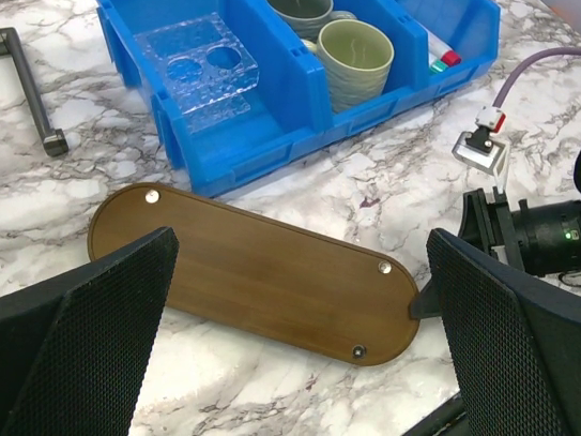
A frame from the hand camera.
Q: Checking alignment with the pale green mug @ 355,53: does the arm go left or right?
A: Right.
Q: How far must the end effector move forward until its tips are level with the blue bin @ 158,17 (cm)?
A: 37.5cm.
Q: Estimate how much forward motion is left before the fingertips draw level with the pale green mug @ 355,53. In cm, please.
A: 39.3cm.
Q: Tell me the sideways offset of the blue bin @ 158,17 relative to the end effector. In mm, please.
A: Left by 179mm.
